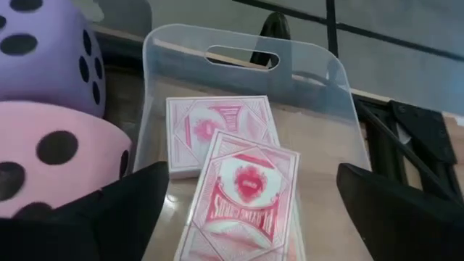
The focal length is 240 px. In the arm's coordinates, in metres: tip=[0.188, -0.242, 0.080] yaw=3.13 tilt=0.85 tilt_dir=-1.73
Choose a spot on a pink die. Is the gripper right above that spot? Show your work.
Pink die: pixel (65, 148)
Spot straight below the gripper: (234, 195)
Gap right in the picture ≈ -0.087 m
Gap up in the picture ≈ 0.009 m
Picture right, in the arm's axes = (cos(yaw), sin(yaw)) = (cos(3.13), sin(3.13)) = (-1.000, 0.012)
Picture up, in the arm's axes = (-sin(yaw), cos(yaw)) = (-0.012, -1.000)
Move = gap right · picture right + gap up · picture up = -0.087 · (-1.000, 0.012) + 0.009 · (-0.012, -1.000) = (0.087, -0.010) m
Target = tip + move = (0.188, -0.242) + (0.087, -0.010) = (0.275, -0.252) m
Length of the move = √(0.087² + (-0.010)²) = 0.088 m
Lined up (within 0.02 m)? 0.088 ≥ 0.02, so no
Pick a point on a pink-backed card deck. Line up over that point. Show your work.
Pink-backed card deck: pixel (242, 221)
Spot straight below the gripper: (234, 195)
Gap right in the picture ≈ 0.005 m
Gap up in the picture ≈ -0.016 m
Picture right, in the arm's axes = (cos(yaw), sin(yaw)) = (cos(3.13), sin(3.13)) = (-1.000, 0.012)
Picture up, in the arm's axes = (-sin(yaw), cos(yaw)) = (-0.012, -1.000)
Move = gap right · picture right + gap up · picture up = 0.005 · (-1.000, 0.012) + (-0.016) · (-0.012, -1.000) = (-0.005, 0.016) m
Target = tip + move = (0.188, -0.242) + (-0.005, 0.016) = (0.183, -0.226) m
Length of the move = √((-0.005)² + 0.016²) = 0.017 m
Lined up to begin with (within 0.02 m)? 0.017 < 0.02, so yes
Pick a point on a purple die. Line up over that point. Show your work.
Purple die: pixel (52, 73)
Spot straight below the gripper: (234, 195)
Gap right in the picture ≈ -0.109 m
Gap up in the picture ≈ 0.054 m
Picture right, in the arm's axes = (cos(yaw), sin(yaw)) = (cos(3.13), sin(3.13)) = (-1.000, 0.012)
Picture up, in the arm's axes = (-sin(yaw), cos(yaw)) = (-0.012, -1.000)
Move = gap right · picture right + gap up · picture up = -0.109 · (-1.000, 0.012) + 0.054 · (-0.012, -1.000) = (0.108, -0.055) m
Target = tip + move = (0.188, -0.242) + (0.108, -0.055) = (0.296, -0.297) m
Length of the move = √(0.108² + (-0.055)²) = 0.121 m
Lined up to begin with (within 0.02 m)? 0.121 ≥ 0.02, so no
